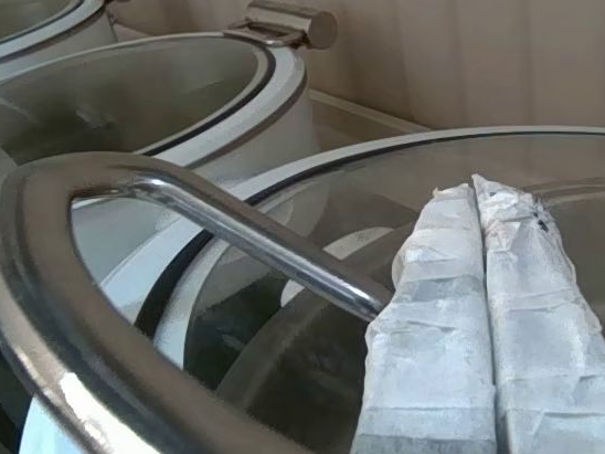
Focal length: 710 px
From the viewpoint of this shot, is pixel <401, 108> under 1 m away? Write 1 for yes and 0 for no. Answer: 1
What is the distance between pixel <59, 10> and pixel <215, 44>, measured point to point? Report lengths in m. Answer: ~0.324 m
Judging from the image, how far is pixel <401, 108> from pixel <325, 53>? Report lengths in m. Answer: ~0.113 m
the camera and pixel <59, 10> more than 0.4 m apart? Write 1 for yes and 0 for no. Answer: 1
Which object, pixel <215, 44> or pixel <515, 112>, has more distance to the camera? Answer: pixel <215, 44>
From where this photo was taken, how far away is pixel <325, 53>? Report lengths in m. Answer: ~0.706 m
